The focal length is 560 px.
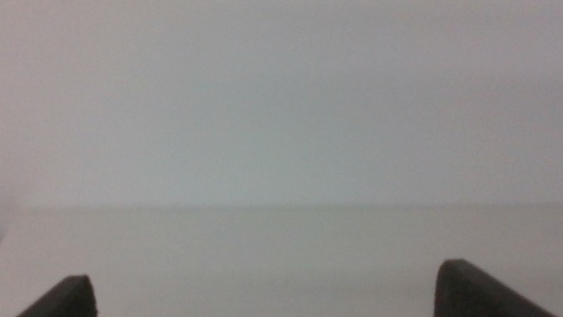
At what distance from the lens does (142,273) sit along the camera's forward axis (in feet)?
1.80

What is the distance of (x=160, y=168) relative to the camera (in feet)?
2.03

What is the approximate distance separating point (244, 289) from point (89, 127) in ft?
0.78

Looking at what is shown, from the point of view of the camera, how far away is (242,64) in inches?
22.58

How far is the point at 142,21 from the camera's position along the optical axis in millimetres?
547

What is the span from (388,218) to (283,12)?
0.862ft

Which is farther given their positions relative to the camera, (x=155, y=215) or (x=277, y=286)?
(x=155, y=215)

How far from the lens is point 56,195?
625 millimetres

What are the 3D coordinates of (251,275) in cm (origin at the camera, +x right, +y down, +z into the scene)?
(-2.9, 11.7, 55.2)

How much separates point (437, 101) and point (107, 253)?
15.26 inches

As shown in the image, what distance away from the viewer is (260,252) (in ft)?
1.91

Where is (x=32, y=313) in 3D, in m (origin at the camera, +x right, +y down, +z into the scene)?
(-0.043, 0.027, 0.095)

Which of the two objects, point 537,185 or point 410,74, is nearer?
point 410,74

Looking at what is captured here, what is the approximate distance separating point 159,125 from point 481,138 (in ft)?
1.18

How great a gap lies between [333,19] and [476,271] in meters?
0.48

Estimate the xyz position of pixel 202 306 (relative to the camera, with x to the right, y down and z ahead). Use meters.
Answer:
(-0.073, 0.137, 0.512)

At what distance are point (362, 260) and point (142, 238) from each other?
0.774 ft

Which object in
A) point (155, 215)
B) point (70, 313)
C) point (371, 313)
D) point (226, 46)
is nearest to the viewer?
point (70, 313)

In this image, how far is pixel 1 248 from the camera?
0.58 m

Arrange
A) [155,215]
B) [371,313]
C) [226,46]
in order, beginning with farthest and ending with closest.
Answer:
[155,215] > [226,46] > [371,313]

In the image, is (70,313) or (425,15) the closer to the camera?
(70,313)

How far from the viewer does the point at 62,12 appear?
53.7 centimetres

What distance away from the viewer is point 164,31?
55.3 centimetres
